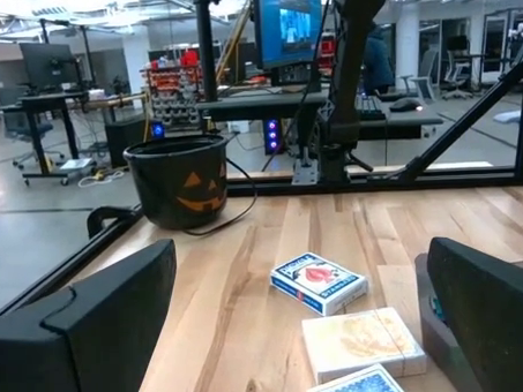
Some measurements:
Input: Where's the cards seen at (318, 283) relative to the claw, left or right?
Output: right
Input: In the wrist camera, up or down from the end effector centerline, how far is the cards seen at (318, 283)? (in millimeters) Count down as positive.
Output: 184
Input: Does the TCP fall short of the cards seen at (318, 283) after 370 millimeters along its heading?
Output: No
